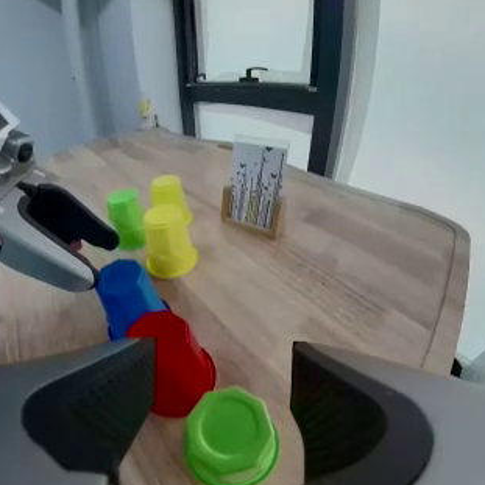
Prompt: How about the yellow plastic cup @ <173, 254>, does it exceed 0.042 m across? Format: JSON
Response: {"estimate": true}

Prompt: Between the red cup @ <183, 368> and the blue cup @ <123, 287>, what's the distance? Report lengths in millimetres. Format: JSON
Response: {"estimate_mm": 85}

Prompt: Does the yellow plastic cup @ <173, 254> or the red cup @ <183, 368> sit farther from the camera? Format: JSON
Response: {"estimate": "yellow plastic cup"}

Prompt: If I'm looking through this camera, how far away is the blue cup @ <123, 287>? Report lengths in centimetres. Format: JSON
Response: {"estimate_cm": 19.2}

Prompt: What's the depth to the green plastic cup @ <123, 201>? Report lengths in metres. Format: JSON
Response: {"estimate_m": 0.325}

